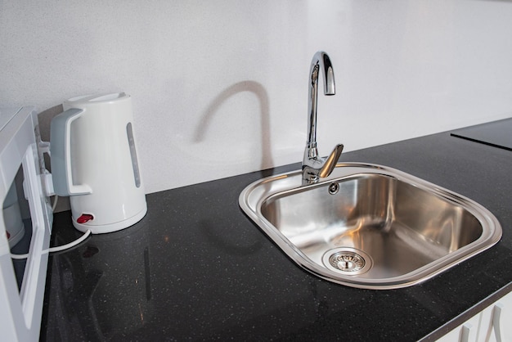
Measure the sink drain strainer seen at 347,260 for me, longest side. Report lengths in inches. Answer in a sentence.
In the real world, the longest dimension of the sink drain strainer seen at 347,260 is about 4 inches.
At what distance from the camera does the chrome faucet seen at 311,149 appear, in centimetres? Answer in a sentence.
The chrome faucet seen at 311,149 is at a depth of 102 centimetres.
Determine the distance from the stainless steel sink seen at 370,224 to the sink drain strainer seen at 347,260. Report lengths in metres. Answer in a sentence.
Measured point to point, the stainless steel sink seen at 370,224 and the sink drain strainer seen at 347,260 are 0.13 metres apart.
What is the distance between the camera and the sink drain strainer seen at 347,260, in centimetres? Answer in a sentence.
The sink drain strainer seen at 347,260 sits 100 centimetres from the camera.
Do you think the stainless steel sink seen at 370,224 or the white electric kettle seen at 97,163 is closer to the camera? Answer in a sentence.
Comparing the stainless steel sink seen at 370,224 and the white electric kettle seen at 97,163, the smaller distance from the camera belongs to the white electric kettle.
